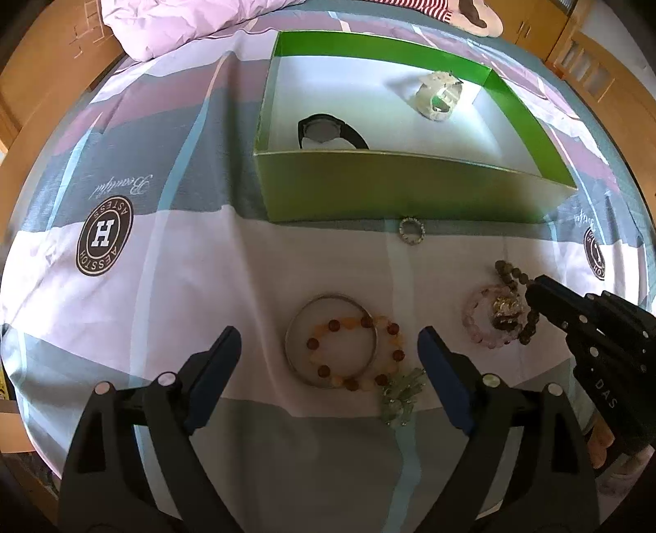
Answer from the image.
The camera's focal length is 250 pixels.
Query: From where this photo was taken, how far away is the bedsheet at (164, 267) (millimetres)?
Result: 160 millimetres.
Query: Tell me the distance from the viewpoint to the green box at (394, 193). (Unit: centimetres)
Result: Roughly 15.4 centimetres from the viewpoint.
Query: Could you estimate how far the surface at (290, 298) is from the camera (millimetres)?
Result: 162 millimetres or so.
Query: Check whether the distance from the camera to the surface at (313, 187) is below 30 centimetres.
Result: Yes
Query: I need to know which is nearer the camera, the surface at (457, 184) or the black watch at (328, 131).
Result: The closer one is the surface at (457, 184).
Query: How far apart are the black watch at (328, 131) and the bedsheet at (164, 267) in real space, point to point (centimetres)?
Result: Approximately 17.0 centimetres.
